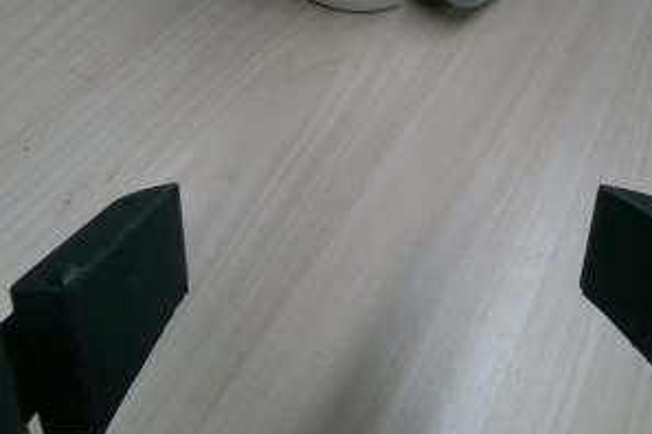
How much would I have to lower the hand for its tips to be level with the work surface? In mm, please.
The tips are 79 millimeters up.
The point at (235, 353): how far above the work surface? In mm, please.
Its height is 0 millimeters.
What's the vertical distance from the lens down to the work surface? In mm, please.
It's 181 millimeters up.
